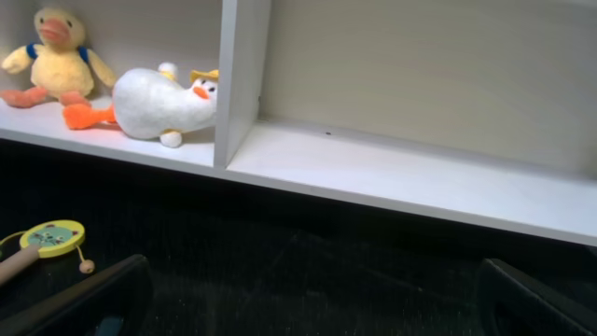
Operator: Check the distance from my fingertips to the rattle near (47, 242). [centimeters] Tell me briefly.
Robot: 30.5 cm in a straight line.
